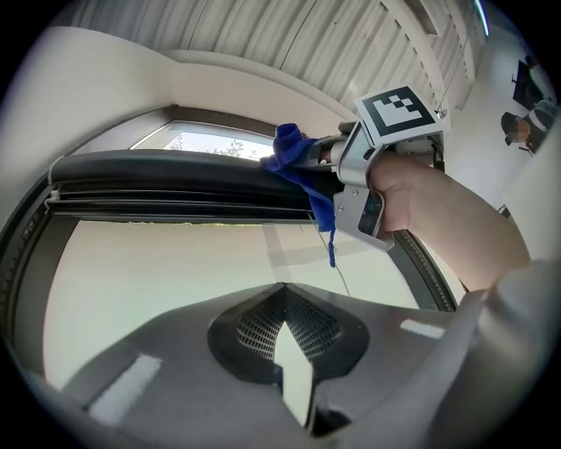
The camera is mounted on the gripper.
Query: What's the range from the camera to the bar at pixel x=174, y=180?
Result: 5.2 inches.
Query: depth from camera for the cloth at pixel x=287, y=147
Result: 6.0 inches.
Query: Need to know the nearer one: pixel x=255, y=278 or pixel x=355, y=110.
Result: Pixel x=255, y=278.
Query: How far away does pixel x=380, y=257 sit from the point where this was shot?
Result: 13.7 inches.
